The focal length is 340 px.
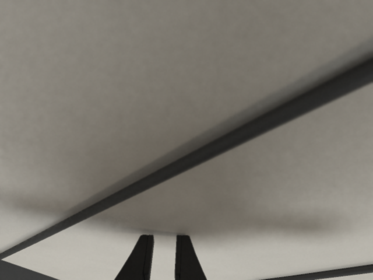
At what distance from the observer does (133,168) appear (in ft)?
0.258

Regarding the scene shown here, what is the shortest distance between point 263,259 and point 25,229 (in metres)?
0.095

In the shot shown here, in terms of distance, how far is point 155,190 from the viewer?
89mm

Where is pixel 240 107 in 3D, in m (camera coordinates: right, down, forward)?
(0.009, -0.005, 0.056)

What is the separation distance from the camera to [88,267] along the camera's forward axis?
18.7cm

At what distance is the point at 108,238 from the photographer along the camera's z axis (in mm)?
133

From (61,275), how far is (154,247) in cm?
11.1

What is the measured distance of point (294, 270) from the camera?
0.500 feet

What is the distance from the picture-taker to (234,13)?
0.041 m

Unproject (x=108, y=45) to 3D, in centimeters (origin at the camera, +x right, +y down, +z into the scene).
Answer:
(-1.1, -1.3, 4.7)

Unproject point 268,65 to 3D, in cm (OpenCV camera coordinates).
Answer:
(1.2, -1.0, 4.8)

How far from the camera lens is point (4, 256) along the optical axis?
6.54 inches

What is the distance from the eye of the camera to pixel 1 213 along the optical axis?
0.116m

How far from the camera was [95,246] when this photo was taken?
0.477 ft
